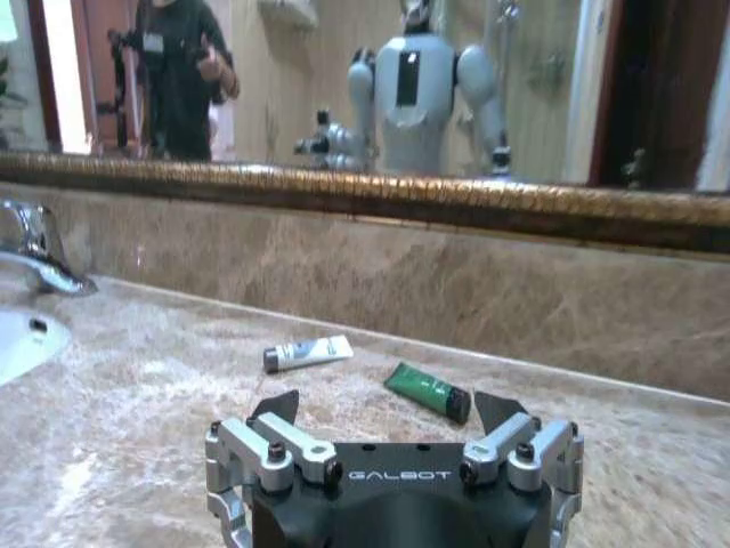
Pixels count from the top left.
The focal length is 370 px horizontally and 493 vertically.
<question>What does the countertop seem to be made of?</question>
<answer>Marble or a similar stone</answer>
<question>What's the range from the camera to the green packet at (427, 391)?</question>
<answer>Around 387 mm.</answer>
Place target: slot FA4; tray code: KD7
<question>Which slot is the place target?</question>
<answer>The place target is slot FA4.</answer>
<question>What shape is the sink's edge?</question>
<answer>Curved and rounded</answer>
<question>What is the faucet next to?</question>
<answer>The faucet is next to the white sink.</answer>
